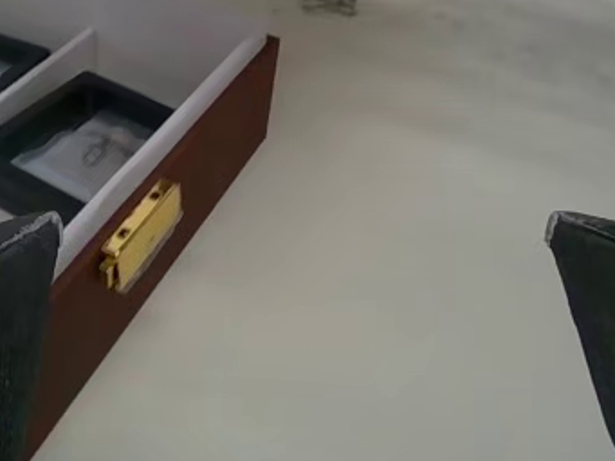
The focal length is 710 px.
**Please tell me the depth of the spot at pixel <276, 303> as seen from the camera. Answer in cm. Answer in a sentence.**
The distance between the lens and the spot at pixel <276, 303> is 25.0 cm.

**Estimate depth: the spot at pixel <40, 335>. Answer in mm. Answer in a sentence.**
The distance between the lens and the spot at pixel <40, 335> is 94 mm.

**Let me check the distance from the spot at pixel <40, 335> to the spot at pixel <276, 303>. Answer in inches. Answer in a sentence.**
As the crow flies, the spot at pixel <40, 335> to the spot at pixel <276, 303> is 6.3 in.

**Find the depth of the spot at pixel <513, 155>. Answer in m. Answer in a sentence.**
From where the picture was taken, the spot at pixel <513, 155> is about 0.327 m away.

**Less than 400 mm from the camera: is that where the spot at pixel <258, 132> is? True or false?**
true

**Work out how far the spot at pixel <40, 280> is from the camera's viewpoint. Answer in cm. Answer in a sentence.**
Measured from the camera, the spot at pixel <40, 280> is 9.3 cm away.

